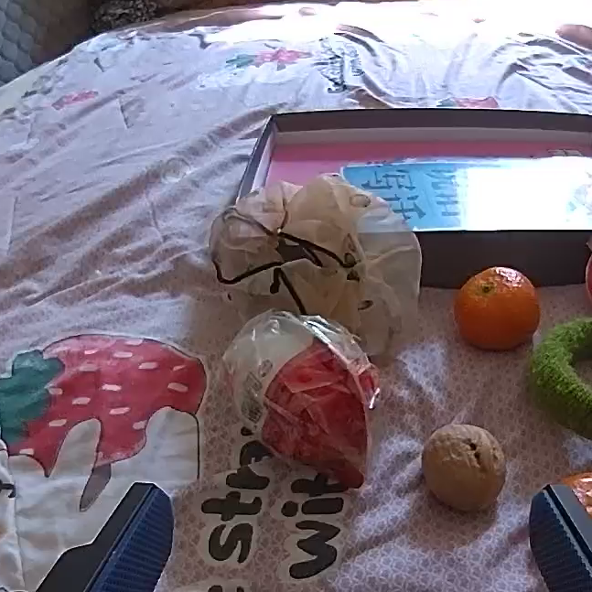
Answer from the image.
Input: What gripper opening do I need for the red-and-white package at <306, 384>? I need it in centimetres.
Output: 5.8 cm
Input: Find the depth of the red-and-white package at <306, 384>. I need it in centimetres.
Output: 19.1 cm
